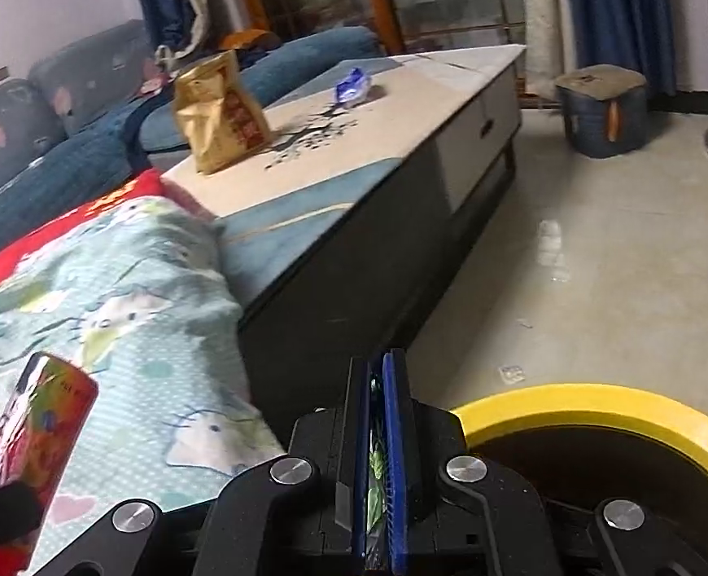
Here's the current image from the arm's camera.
The coffee table located at (369, 136): more than 20 in from the lens or not? Yes or no?
Answer: Yes
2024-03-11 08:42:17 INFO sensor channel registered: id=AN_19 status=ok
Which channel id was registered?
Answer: The registered channel id is AN_19.
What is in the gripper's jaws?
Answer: The gripper is holding a thin item with a green pattern and blue edges, seen edge-on.
What's the range from the camera to the gold bag located at (219, 116) in inches?
Answer: 41.0
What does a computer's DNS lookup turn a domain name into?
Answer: An IP address.
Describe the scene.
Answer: A gripper is working in a living room with a blue-grey sofa and a long low table. A gold bag and a crumpled blue and white wrapper sit on the table, and a light blue cloth with cartoon cats lies at the left. A round container with a yellow rim stands at the lower right on the pale floor.
camera to the blue wrapper located at (355, 87) distance pls
Give it in inches.
Answer: 46.5
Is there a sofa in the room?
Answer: Yes, there is a sofa in the room.
